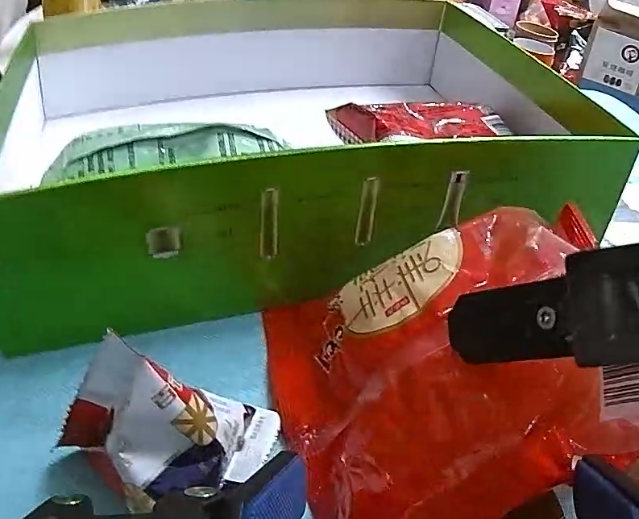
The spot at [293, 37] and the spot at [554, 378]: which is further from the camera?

spot at [293, 37]

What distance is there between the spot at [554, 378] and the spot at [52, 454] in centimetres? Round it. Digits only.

16

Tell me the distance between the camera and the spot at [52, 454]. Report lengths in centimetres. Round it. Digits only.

18

